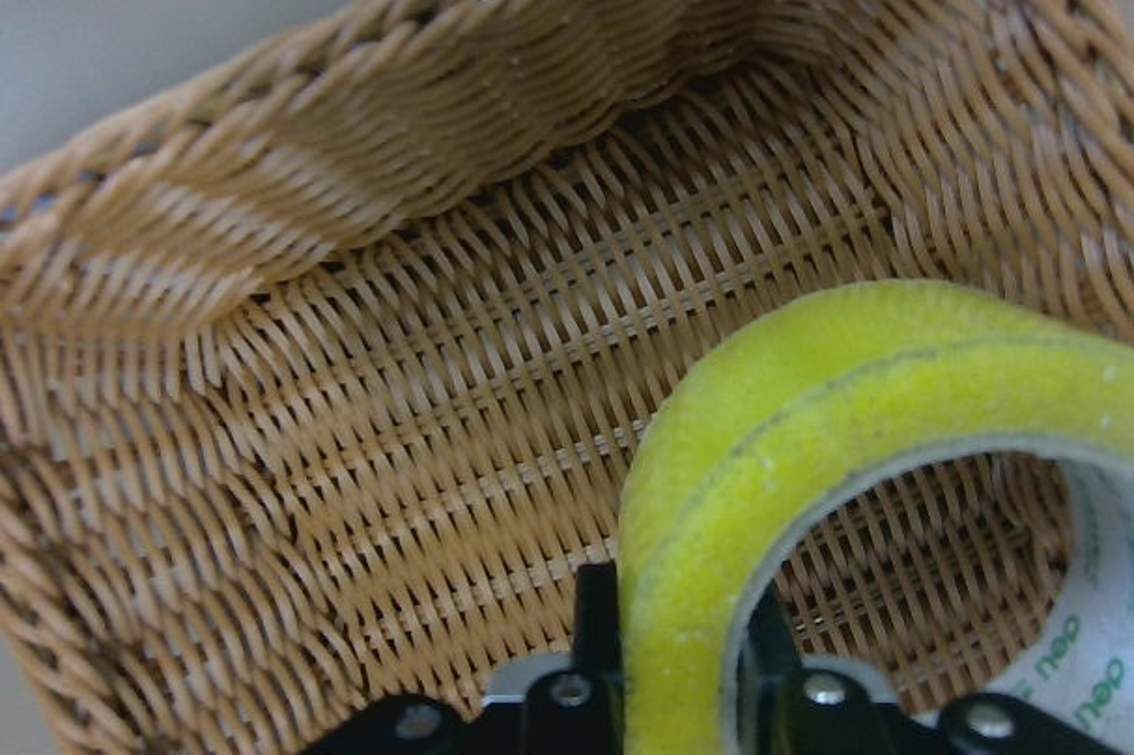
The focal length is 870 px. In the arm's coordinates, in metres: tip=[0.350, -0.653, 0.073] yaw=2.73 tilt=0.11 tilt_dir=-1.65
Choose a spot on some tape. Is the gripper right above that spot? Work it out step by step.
Tape: pixel (856, 385)
Spot straight below the gripper: (670, 620)
Error right in the picture ≈ 0.024 m
Error up in the picture ≈ 0.047 m
Picture right, in the arm's axes = (cos(yaw), sin(yaw)) = (cos(2.73), sin(2.73)) = (-0.916, 0.400)
Picture up, in the arm's axes = (-sin(yaw), cos(yaw)) = (-0.400, -0.916)
Move = error right × picture right + error up × picture up = 0.024 × (-0.916, 0.400) + 0.047 × (-0.400, -0.916) = (-0.041, -0.033) m
Target = tip + move = (0.350, -0.653) + (-0.041, -0.033) = (0.309, -0.686) m
Length of the move = √((-0.041)² + (-0.033)²) = 0.053 m
Lined up (within 0.02 m)? 0.053 ≥ 0.02, so no
